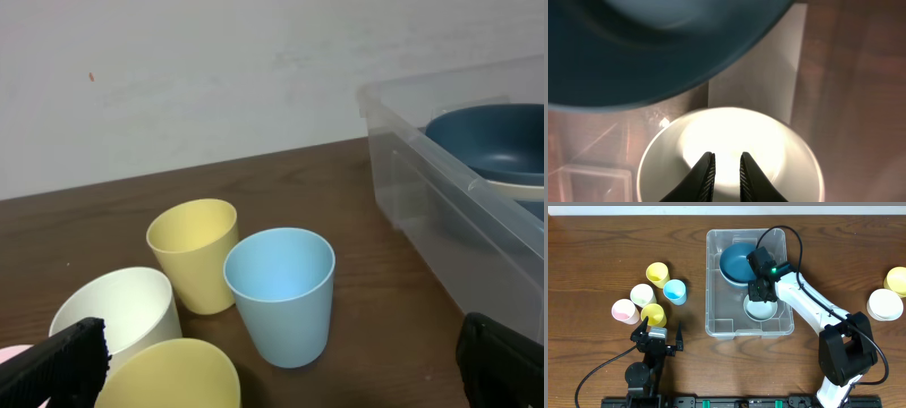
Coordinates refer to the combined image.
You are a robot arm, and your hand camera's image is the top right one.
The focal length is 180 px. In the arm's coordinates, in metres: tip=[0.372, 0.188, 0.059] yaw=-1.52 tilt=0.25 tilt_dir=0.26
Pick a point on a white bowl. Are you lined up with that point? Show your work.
White bowl: pixel (659, 163)
Going straight down, the gripper lands at: (729, 128)
Offset right in the image ≈ -0.055 m
Offset up in the image ≈ -0.026 m
Image right, in the arm's axes = (cos(yaw), sin(yaw)) = (cos(-1.52), sin(-1.52)) = (0.051, -0.999)
Image up, in the arm's axes = (-sin(yaw), cos(yaw)) = (0.999, 0.051)
Move = offset right · image right + offset up · image up = -0.055 · (0.051, -0.999) + (-0.026) · (0.999, 0.051) = (-0.029, 0.054) m
Target = tip + move = (0.372, 0.188) + (-0.029, 0.054) = (0.343, 0.242) m
Distance to move = √((-0.029)² + 0.054²) = 0.061 m
Lined up (within 0.02 m)? 0.061 ≥ 0.02, so no
